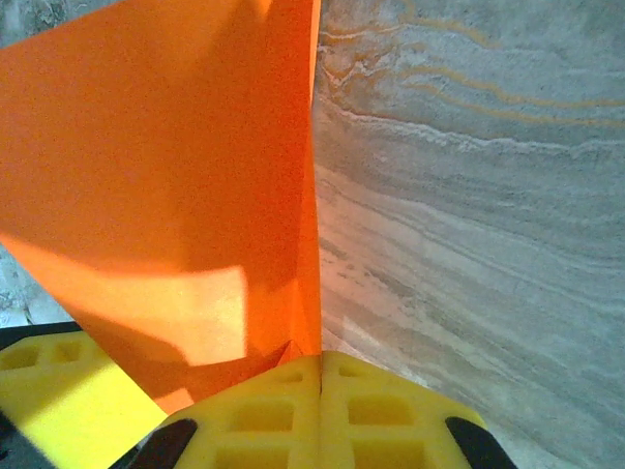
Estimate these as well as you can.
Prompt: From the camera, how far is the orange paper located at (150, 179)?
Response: 8.6 cm

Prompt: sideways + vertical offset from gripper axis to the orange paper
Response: 3.6 cm left, then 4.3 cm up

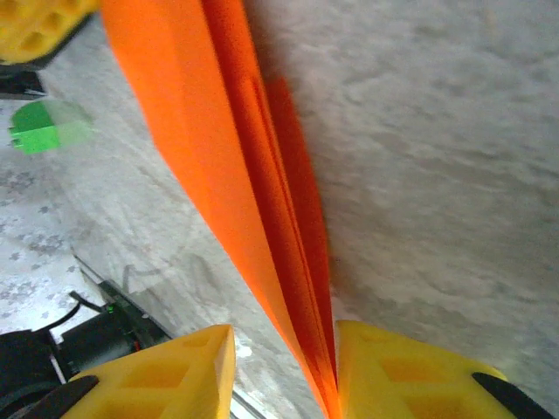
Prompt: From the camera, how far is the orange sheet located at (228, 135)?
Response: 9.5 cm

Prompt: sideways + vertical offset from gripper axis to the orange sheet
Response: 1.6 cm left, then 5.0 cm up

